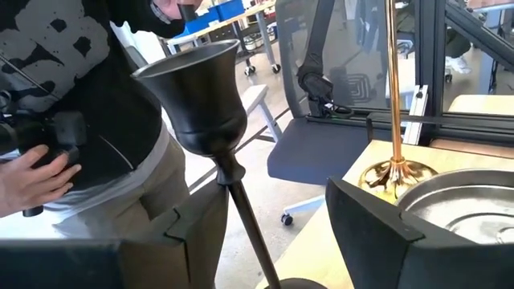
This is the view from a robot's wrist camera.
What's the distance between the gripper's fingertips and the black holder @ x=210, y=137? About 4.0 cm.
